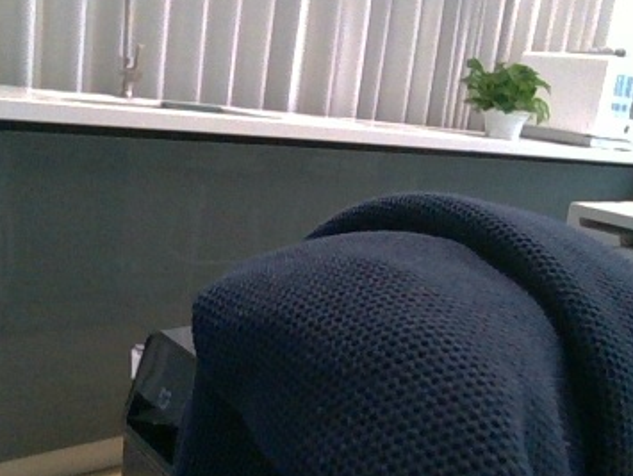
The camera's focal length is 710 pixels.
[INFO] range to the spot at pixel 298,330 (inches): 2.9
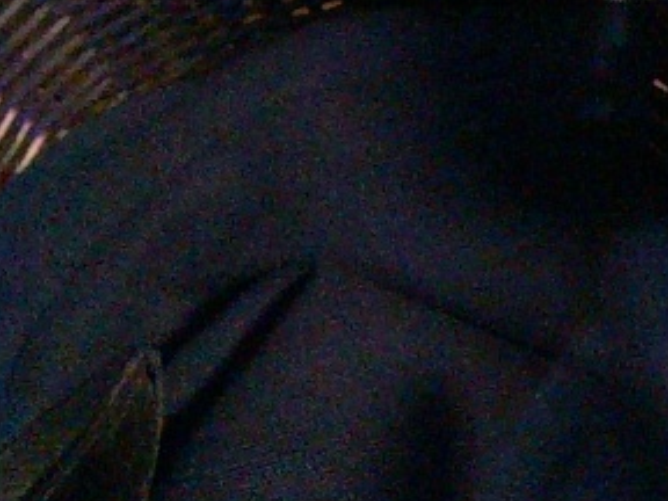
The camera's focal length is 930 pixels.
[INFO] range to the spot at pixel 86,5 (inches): 10.4
